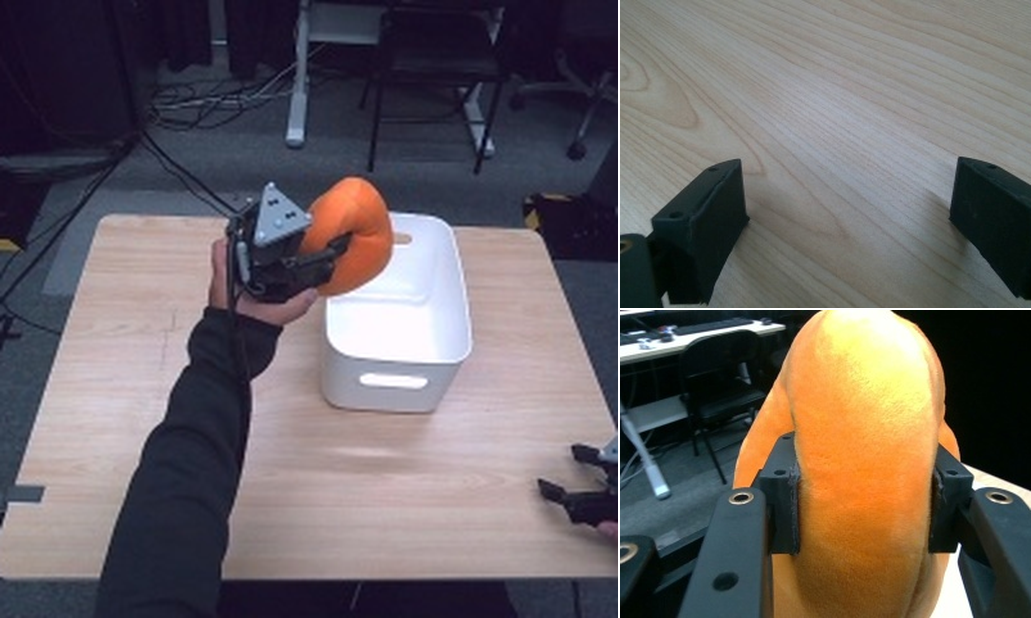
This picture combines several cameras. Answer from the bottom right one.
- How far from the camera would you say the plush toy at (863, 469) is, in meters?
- 0.080 meters.
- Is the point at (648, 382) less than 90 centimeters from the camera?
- No.
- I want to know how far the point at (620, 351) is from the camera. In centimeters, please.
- 129.7 centimeters.
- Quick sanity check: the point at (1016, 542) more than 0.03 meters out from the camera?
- Yes.
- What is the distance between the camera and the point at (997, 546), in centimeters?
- 6.1 centimeters.
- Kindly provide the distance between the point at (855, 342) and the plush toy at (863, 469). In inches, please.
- 1.4 inches.
